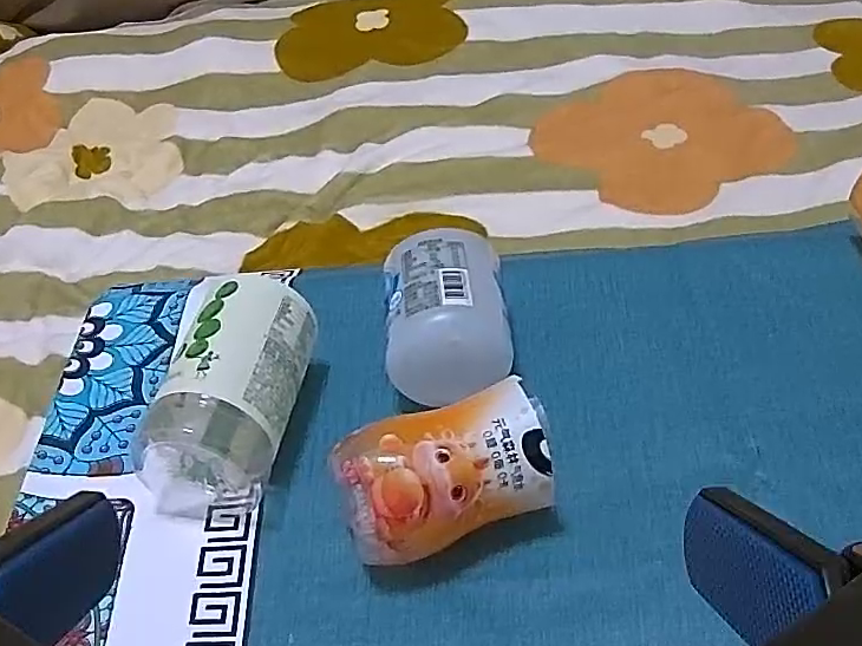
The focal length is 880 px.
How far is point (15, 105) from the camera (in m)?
1.19
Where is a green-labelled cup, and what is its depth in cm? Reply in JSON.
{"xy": [232, 386], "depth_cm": 38.3}
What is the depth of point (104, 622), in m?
0.36
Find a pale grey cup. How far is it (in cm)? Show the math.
Pixel: (444, 318)
Endpoints: (386, 323), (507, 311)
Span in pixels = sqrt((507 - 386)**2 + (323 - 311)**2) = 122 px
Actual span ~ 5.7 cm
Distance = focal length * actual span / span in pixels = 880 * 5.7 / 122 = 41.1 cm
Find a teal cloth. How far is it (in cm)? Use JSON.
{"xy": [655, 424], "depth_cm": 40.9}
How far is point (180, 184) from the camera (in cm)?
101.2
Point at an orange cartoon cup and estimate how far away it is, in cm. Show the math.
Pixel: (450, 474)
Endpoints: (346, 508), (548, 441)
Span in pixels = sqrt((548 - 346)**2 + (508 - 441)**2) = 213 px
Actual span ~ 8.4 cm
Distance = focal length * actual span / span in pixels = 880 * 8.4 / 213 = 34.7 cm
